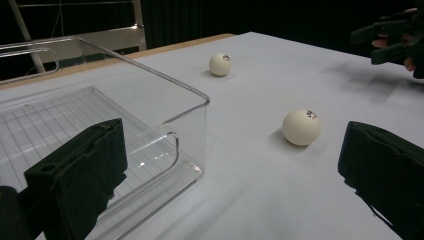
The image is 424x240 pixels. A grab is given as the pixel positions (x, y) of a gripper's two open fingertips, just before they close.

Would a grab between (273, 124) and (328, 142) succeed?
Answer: Yes

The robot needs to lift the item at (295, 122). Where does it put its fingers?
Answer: [[272, 121], [327, 155]]

